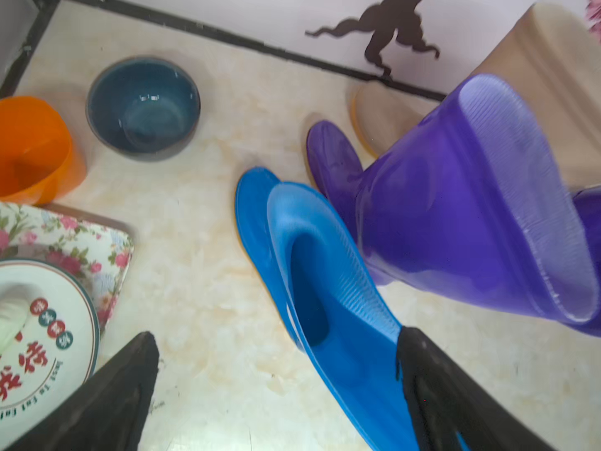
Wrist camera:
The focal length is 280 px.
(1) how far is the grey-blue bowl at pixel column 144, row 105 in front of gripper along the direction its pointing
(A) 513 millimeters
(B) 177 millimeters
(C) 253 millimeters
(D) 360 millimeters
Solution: (D)
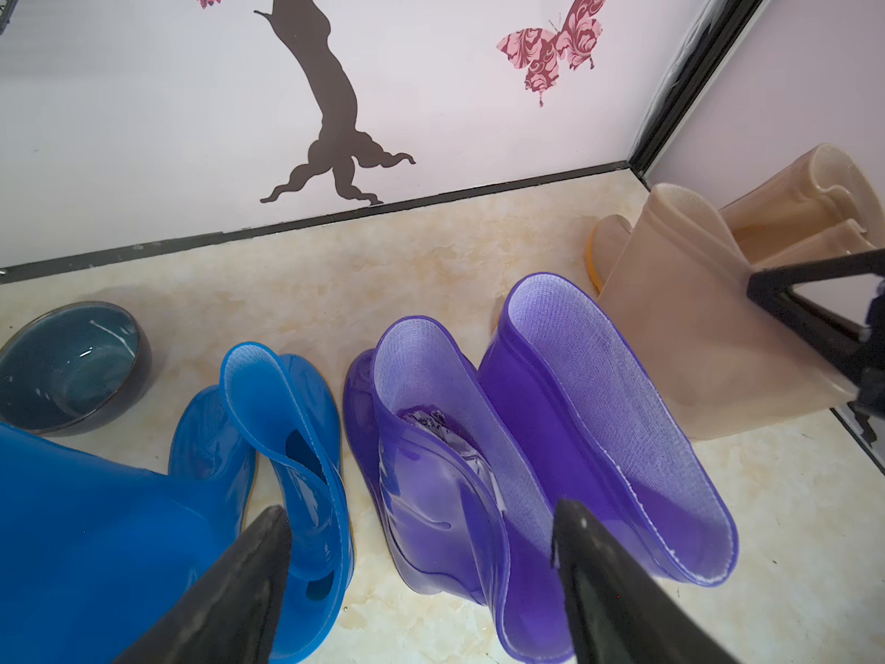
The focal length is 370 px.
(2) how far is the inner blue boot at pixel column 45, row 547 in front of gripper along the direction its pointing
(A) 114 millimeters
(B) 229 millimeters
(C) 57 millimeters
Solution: (C)
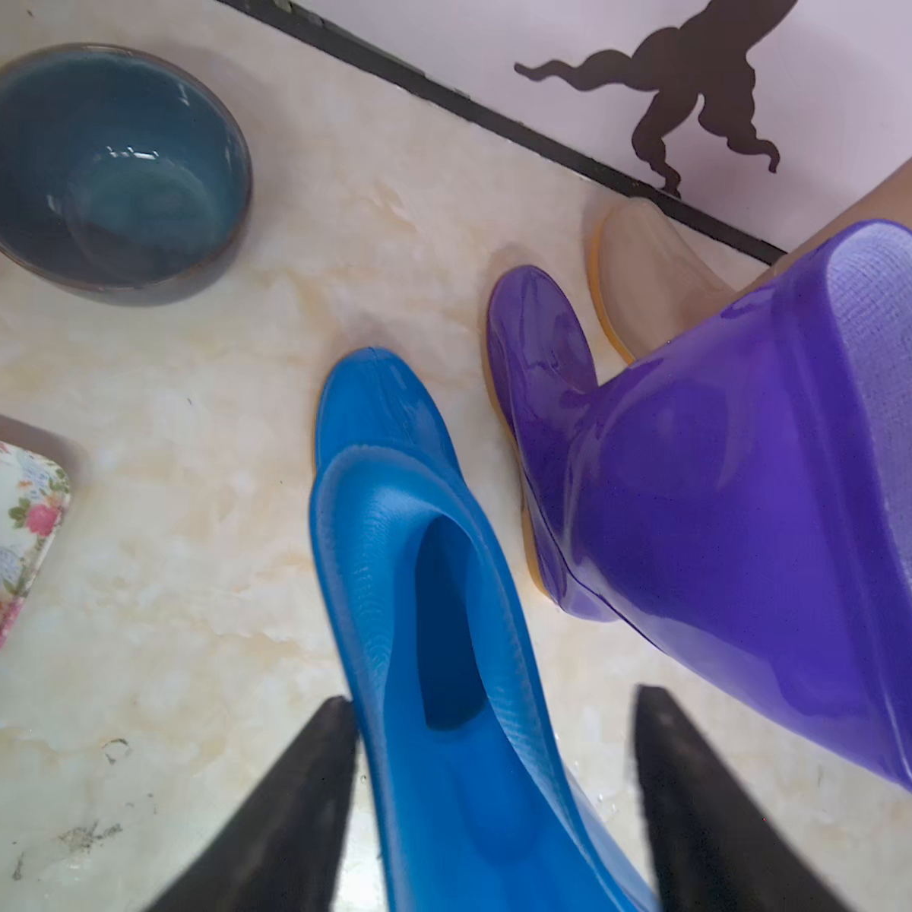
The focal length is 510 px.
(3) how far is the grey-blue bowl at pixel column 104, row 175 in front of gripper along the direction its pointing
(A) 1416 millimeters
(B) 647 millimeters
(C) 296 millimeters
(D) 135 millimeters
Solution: (C)
